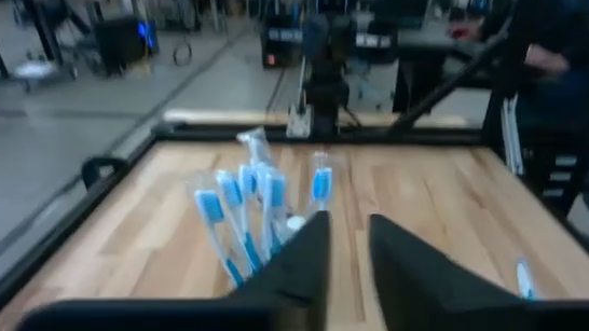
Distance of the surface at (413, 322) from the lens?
Somewhere near 6.7 cm.
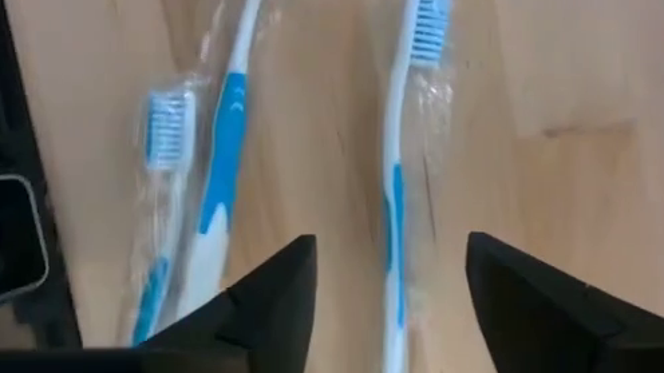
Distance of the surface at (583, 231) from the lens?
Somewhere near 15.7 cm.
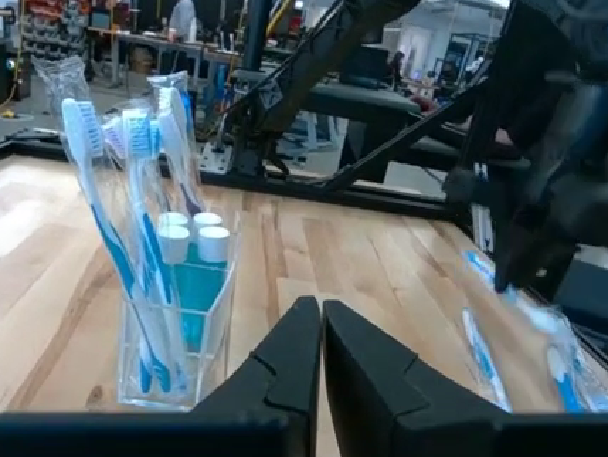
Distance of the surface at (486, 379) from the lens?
Somewhere near 38.8 cm.
